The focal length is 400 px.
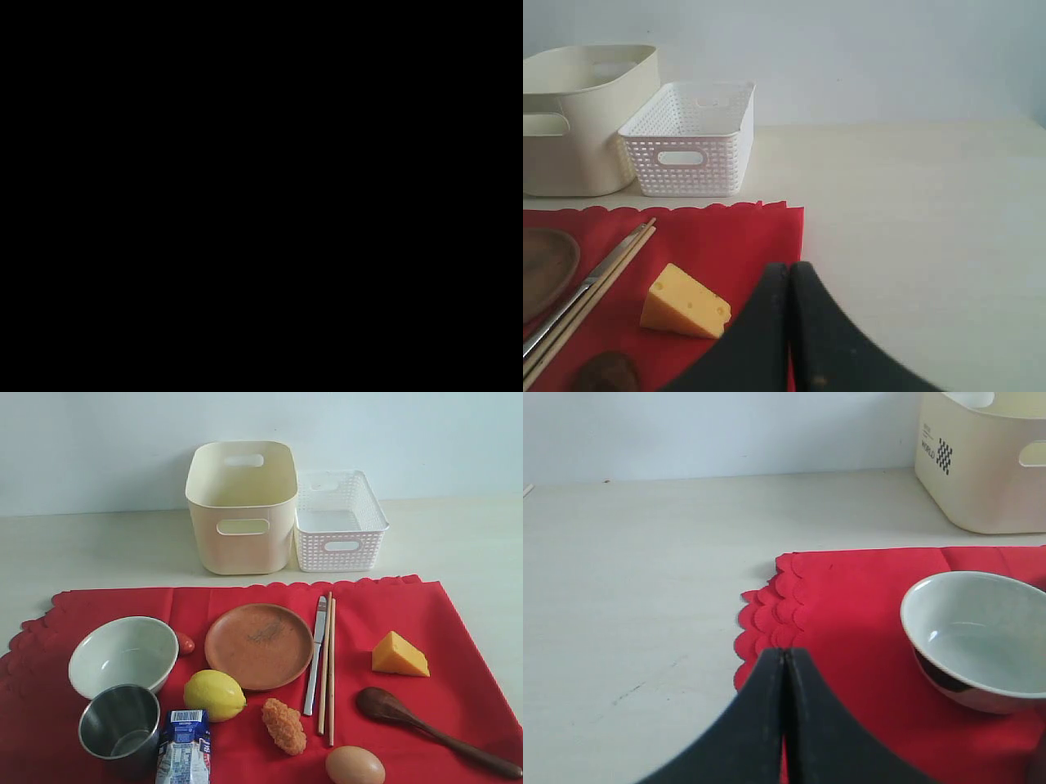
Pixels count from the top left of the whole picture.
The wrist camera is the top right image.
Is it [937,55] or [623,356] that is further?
[937,55]

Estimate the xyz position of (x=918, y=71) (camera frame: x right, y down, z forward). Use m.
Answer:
(0.222, -0.177, 0.661)

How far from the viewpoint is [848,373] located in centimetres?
6.5

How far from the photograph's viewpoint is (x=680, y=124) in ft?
2.21

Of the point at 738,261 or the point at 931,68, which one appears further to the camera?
the point at 931,68

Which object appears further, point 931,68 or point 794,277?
point 931,68

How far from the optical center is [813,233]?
1.468ft

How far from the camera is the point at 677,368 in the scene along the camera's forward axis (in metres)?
0.31

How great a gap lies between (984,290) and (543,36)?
2.331ft

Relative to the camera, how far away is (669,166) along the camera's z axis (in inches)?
19.26

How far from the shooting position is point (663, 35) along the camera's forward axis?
2.103 feet

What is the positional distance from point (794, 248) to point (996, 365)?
19.0 cm

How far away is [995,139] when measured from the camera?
0.64m

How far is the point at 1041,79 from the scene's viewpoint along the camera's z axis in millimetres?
664

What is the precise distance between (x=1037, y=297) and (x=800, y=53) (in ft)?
1.52

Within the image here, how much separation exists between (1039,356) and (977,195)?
0.23 metres

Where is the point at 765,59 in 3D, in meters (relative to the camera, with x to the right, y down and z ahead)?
(-0.029, -0.196, 0.655)
